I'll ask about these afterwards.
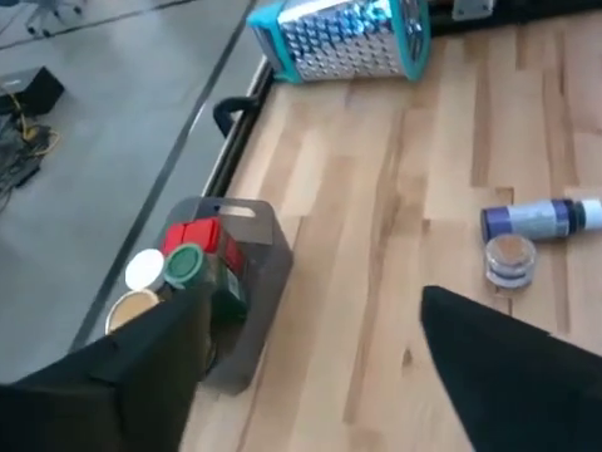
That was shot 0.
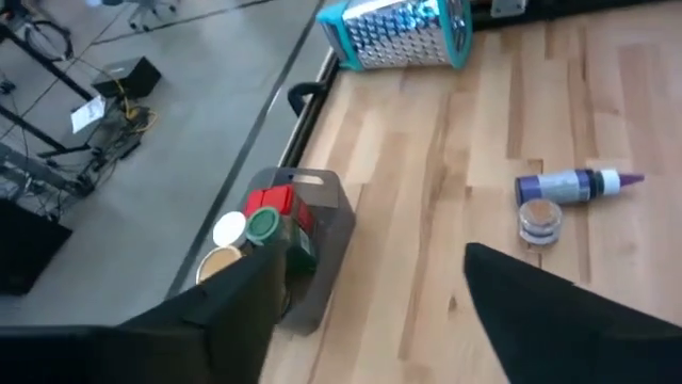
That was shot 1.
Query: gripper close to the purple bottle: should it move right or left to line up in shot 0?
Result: right
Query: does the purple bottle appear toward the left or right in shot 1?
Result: right
